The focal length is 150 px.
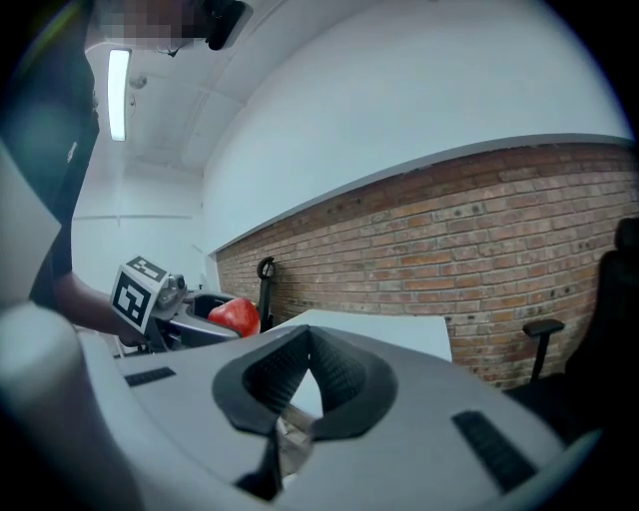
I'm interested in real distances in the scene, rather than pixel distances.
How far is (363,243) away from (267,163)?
0.889 metres

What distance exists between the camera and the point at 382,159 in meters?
0.532

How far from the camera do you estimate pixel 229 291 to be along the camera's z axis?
6.278 feet

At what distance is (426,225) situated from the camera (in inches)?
22.49

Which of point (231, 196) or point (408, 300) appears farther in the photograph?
point (231, 196)

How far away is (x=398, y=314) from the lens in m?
0.663

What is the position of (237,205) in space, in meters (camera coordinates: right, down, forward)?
(-0.764, -0.459, 1.284)

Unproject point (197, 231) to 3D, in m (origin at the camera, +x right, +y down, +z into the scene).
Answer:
(-1.959, -0.371, 2.045)

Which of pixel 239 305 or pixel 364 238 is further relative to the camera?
pixel 364 238

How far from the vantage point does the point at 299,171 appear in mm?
801

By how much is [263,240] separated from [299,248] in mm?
445

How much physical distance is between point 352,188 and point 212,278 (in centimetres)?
243.9

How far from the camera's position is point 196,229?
2.039 meters

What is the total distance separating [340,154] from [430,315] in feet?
2.833

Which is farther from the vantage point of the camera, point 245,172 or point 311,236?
point 245,172

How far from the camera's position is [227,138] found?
147.0 centimetres

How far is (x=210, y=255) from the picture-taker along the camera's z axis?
208.7cm

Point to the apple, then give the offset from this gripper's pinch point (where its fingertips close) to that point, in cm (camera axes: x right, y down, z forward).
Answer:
[235, 316], offset (-10.8, 3.4, 7.7)
